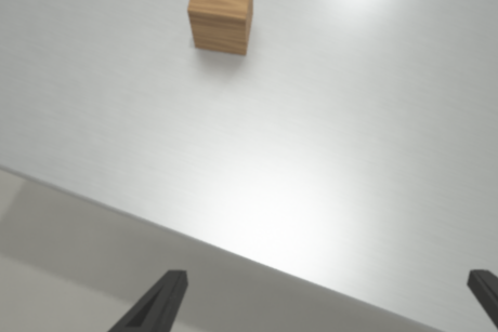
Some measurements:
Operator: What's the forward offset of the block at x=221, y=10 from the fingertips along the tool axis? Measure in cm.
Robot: The block at x=221, y=10 is 31.4 centimeters ahead.
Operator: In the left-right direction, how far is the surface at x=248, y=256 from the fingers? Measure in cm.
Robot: 4.5 centimeters left.
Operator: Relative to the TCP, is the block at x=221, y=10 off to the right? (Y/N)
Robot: N.
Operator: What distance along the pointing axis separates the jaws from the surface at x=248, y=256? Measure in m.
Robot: 0.213 meters ahead.
